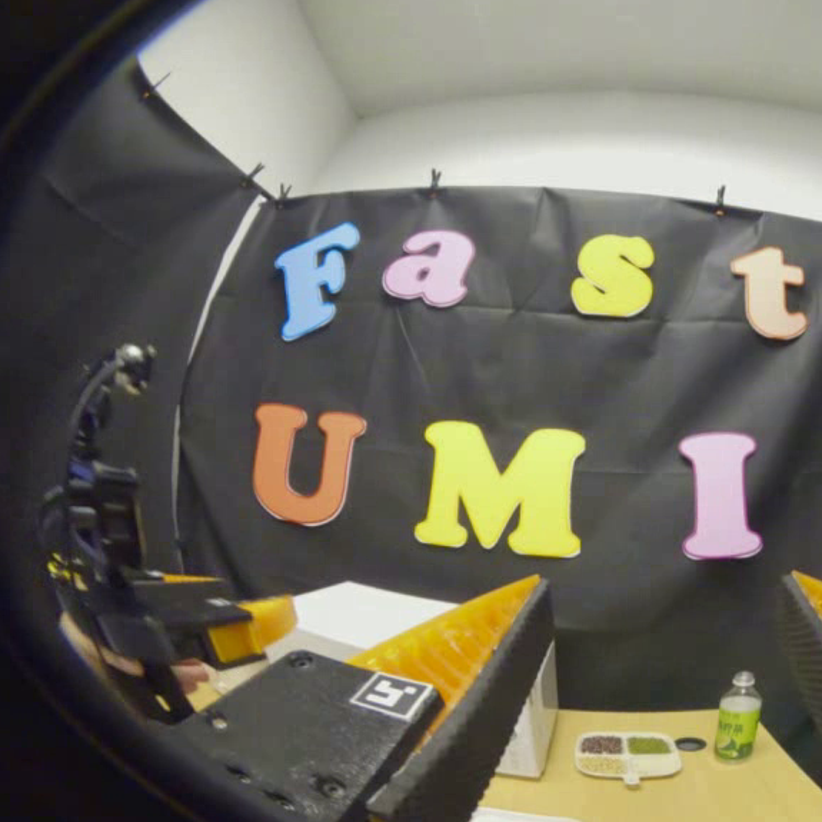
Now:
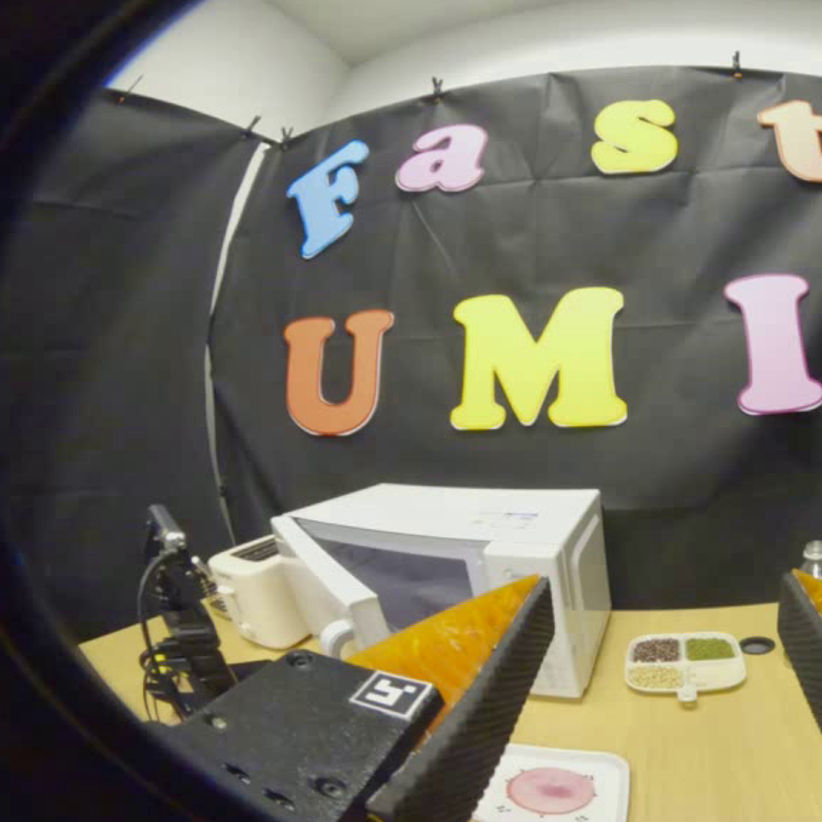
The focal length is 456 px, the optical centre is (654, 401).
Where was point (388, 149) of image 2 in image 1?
[379, 240]
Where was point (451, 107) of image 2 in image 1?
[444, 208]
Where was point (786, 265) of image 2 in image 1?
[738, 423]
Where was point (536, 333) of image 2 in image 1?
[502, 466]
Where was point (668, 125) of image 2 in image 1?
[646, 267]
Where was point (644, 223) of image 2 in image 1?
[611, 370]
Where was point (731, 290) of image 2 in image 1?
[685, 446]
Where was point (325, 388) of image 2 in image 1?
[293, 477]
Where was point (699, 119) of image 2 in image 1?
[676, 261]
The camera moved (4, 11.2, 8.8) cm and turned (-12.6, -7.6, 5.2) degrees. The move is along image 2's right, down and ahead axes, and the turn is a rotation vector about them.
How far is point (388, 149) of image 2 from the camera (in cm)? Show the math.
Match in image 1: (379, 240)
Lens distortion: too large to triangulate
Depth by eye ≈ 80.1 cm
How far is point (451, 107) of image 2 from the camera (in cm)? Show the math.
Match in image 1: (444, 208)
Lens distortion: too large to triangulate
Depth by eye ≈ 83.4 cm
